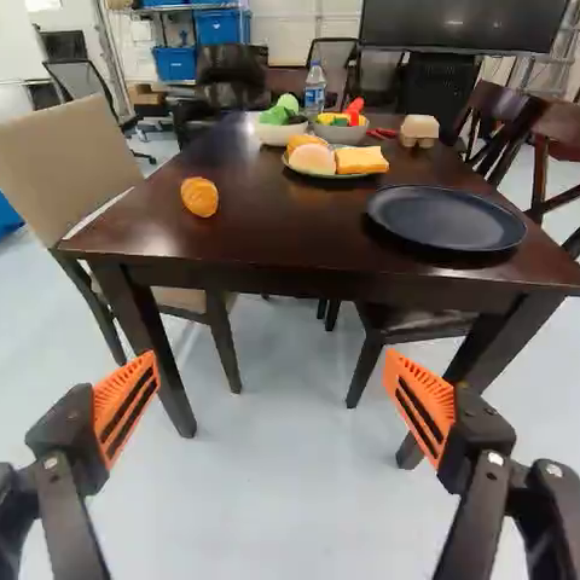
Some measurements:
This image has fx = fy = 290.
Find the distance between the empty dark plate and the camera. The depth is 506 mm.
the golden-brown croissant how wide Around 68 mm, I'd say.
Depth-wise, which is further back, the bottle or the golden-brown croissant? The bottle is further.
How far off is the pale block from whoever took this picture? About 833 mm from the camera.
Give the 3D distance separating the pale block and the dark table. Just about 697 mm.
